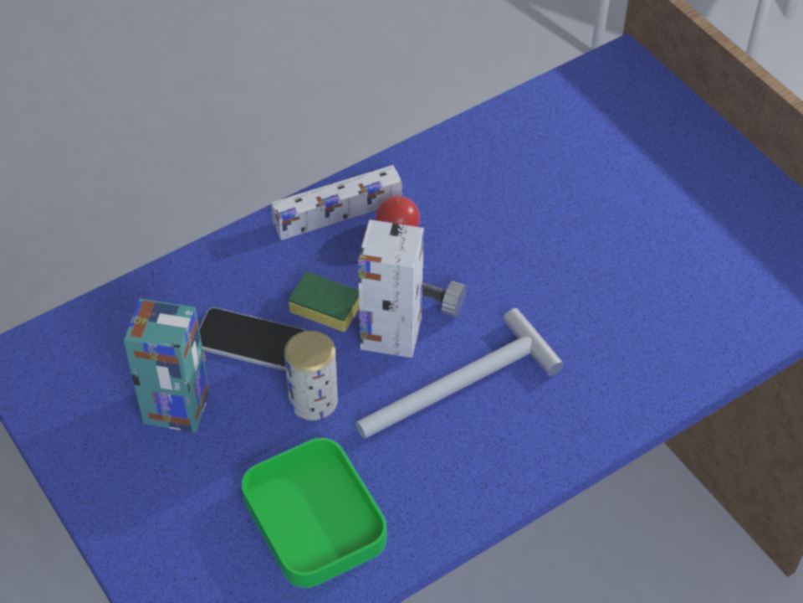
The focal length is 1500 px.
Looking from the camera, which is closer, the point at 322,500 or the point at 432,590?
the point at 322,500

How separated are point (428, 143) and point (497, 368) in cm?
45.2

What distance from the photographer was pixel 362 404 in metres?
2.045

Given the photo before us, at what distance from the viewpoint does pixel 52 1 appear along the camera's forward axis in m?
3.894

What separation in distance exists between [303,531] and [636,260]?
0.657 meters

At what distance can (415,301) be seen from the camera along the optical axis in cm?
202.0

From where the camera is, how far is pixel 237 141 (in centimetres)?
358.4

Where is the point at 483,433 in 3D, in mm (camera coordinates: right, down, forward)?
(110, 178, 2017)

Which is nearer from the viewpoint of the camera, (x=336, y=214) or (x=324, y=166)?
(x=336, y=214)

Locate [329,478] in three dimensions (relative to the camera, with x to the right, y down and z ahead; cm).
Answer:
(-9.5, 23.3, 196.9)

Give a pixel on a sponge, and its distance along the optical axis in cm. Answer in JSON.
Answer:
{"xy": [324, 301], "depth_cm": 211.7}

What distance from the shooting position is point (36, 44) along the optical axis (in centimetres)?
379.1

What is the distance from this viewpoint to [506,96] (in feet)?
7.926

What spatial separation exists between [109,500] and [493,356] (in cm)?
55.2

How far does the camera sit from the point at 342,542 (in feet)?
6.269

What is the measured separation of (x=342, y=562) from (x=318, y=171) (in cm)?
178.1

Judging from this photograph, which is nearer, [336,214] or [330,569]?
[330,569]

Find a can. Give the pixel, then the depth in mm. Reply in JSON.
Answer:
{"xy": [311, 375], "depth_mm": 1942}

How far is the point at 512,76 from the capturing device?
372.7 cm
